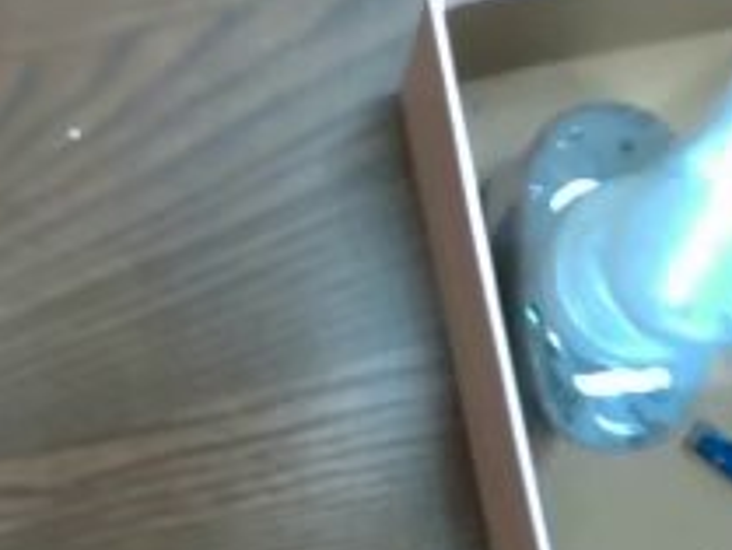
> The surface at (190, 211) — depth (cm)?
Somewhere near 36.6 cm.
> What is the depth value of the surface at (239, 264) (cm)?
The depth is 36.5 cm.
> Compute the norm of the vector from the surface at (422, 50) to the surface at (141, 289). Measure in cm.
Roughly 12.4 cm.
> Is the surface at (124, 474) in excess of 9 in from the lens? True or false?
true
